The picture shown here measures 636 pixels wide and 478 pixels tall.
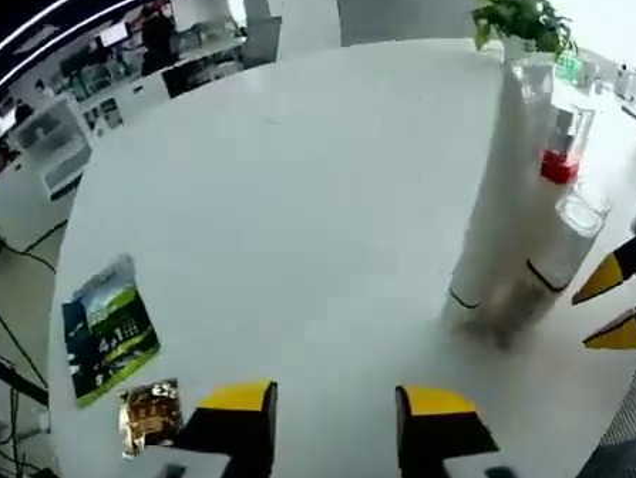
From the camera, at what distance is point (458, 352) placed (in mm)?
191

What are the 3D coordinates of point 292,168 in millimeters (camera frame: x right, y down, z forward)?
(-34, -92, 385)

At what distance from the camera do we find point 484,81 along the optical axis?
0.624m

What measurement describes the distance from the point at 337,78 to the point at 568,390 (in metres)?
0.747

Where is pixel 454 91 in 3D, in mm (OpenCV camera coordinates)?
(297, -331, 559)

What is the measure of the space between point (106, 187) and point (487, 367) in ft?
2.073

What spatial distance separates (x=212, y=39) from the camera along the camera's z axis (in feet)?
9.074

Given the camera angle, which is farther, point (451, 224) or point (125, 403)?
point (451, 224)

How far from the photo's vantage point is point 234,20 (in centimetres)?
266.6

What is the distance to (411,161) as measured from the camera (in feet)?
1.202

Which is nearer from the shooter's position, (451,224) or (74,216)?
(451,224)

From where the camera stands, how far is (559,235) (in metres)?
0.113

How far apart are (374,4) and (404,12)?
0.438 m

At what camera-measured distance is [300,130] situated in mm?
468

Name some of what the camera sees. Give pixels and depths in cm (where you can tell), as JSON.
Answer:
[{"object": "clear cap", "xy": [579, 212]}, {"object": "white table", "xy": [300, 195], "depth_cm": 34.0}]

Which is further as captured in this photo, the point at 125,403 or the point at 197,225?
the point at 197,225

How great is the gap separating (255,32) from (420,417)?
7.658 feet

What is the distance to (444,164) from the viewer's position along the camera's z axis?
13.97 inches
